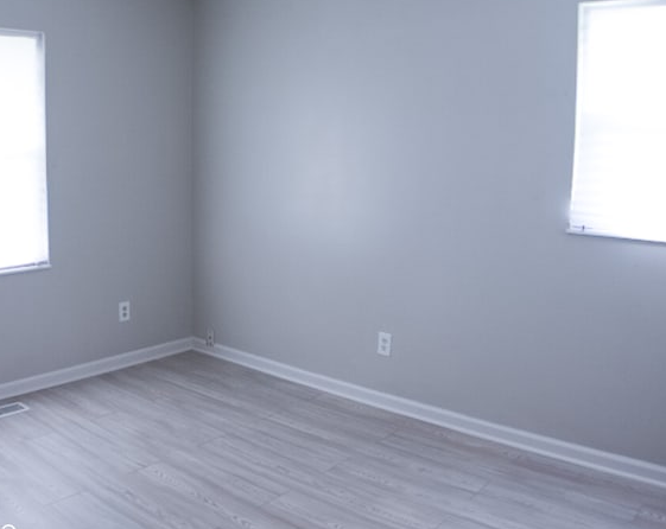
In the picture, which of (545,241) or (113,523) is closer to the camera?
(113,523)

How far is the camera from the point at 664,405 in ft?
10.0

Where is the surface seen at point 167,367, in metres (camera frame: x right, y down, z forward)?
(-1.07, 0.67, 4.62)

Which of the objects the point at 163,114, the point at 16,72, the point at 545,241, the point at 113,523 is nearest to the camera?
the point at 113,523

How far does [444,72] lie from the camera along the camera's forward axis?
3.52 metres

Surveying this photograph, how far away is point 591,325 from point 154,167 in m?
2.90

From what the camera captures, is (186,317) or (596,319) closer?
(596,319)

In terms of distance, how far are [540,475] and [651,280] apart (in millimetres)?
997

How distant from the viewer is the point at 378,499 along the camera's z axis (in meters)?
2.96

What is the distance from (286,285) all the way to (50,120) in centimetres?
167

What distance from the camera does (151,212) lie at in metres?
4.67

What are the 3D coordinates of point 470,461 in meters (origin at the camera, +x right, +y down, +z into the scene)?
(0.65, 0.93, 3.32)

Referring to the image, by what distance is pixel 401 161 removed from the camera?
12.3 ft

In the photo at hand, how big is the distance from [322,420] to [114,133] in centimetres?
218

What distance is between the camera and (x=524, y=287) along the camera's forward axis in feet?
11.1

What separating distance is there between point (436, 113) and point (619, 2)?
98cm

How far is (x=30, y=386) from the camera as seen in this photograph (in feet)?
13.6

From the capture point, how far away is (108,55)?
430cm

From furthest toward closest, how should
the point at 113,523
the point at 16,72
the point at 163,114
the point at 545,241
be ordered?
1. the point at 163,114
2. the point at 16,72
3. the point at 545,241
4. the point at 113,523

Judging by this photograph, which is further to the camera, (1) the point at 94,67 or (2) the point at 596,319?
(1) the point at 94,67

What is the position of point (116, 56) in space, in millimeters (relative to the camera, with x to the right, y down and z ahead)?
(-1323, -1277, 4343)

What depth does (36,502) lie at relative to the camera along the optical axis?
2.90 meters

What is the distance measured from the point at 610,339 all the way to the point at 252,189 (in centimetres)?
237
